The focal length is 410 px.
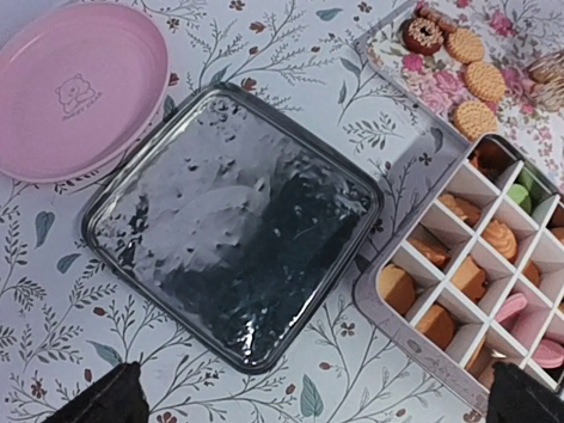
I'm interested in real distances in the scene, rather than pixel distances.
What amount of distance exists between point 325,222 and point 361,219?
0.098 ft

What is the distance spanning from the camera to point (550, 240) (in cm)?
28.3

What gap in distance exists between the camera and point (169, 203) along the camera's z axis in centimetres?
31.6

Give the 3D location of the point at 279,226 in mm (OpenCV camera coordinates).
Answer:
(-2, 12, 317)

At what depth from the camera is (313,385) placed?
0.927ft

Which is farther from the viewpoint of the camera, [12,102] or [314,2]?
[314,2]

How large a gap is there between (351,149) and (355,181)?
0.031 meters

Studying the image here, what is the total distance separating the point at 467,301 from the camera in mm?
261

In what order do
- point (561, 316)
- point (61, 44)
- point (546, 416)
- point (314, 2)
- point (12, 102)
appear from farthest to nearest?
point (314, 2)
point (61, 44)
point (12, 102)
point (561, 316)
point (546, 416)

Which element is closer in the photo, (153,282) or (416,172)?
(153,282)

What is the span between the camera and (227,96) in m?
0.351

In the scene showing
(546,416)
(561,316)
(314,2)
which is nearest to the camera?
(546,416)

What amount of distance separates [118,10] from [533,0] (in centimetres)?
55.3

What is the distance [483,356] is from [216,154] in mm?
267

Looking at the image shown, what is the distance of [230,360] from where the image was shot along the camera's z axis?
0.279m

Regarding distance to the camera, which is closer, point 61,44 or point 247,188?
point 247,188

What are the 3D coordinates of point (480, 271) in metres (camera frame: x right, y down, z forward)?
(0.155, 0.049, 0.291)

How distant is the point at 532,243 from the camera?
279 millimetres

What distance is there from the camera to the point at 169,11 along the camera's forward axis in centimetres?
38.4

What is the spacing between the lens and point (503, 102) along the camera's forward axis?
37.9 centimetres

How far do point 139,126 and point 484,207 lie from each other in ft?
0.958

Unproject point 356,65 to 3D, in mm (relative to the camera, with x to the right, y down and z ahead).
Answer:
(73, -144, 379)

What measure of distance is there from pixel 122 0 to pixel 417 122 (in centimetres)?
34.1
